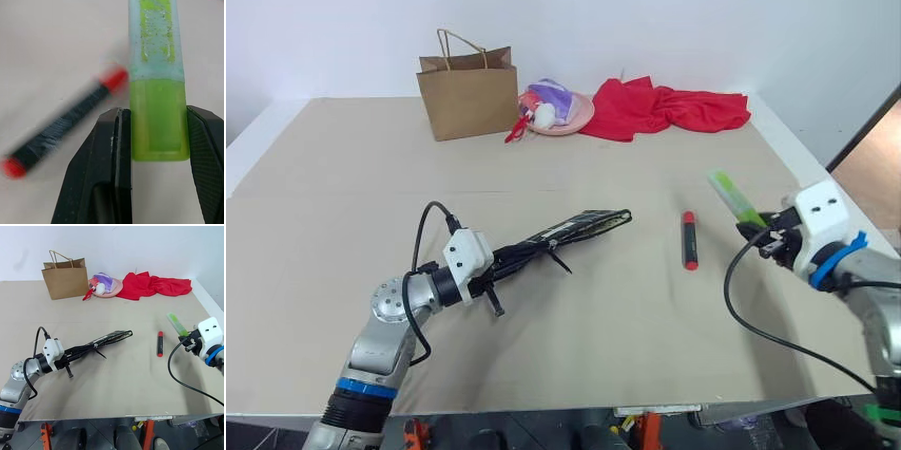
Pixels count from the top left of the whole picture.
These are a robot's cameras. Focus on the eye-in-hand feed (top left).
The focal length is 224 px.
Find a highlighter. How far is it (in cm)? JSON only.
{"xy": [158, 74], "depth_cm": 9.6}
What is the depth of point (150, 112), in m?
0.090
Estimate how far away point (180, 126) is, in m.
0.088
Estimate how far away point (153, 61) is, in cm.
9.8
